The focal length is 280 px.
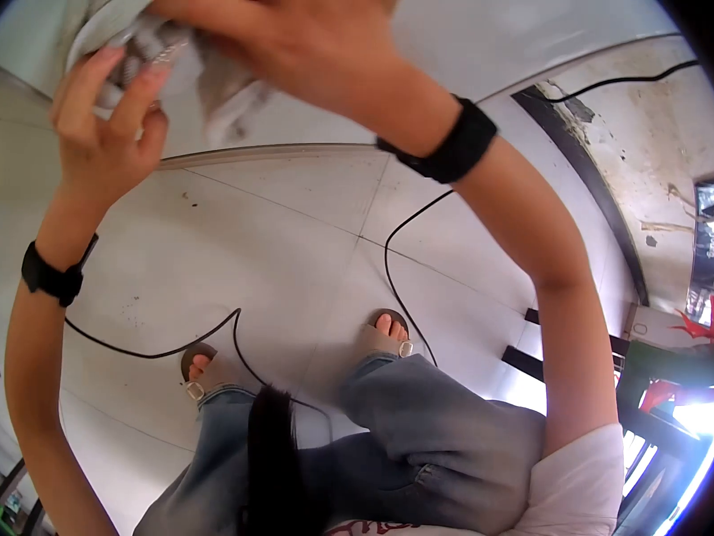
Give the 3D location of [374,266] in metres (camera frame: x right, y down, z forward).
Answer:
(0.033, -0.004, 0.531)

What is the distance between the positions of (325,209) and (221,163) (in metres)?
0.210

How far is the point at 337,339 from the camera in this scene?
1.691 ft

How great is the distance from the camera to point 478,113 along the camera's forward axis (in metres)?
0.141

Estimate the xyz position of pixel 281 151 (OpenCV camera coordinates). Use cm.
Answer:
(-13.2, -21.0, 45.1)

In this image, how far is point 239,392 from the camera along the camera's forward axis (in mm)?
400

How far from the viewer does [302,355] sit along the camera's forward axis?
0.501 m

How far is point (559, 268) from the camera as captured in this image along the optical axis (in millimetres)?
160

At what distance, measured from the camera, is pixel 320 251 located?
50.6cm

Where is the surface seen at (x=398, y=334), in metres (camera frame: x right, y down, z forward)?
(0.082, 0.129, 0.521)

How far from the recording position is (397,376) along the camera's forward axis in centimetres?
34.8

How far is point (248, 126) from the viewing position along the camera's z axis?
184 millimetres

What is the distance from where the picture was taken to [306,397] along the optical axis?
0.509 metres
